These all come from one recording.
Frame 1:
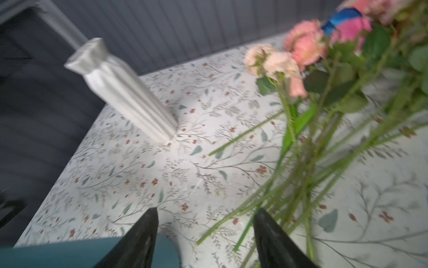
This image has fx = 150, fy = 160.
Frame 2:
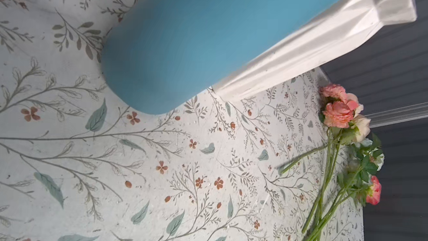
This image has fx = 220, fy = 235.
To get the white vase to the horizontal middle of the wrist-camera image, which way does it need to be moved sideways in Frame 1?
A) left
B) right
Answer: B) right
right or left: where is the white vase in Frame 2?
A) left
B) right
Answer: B) right
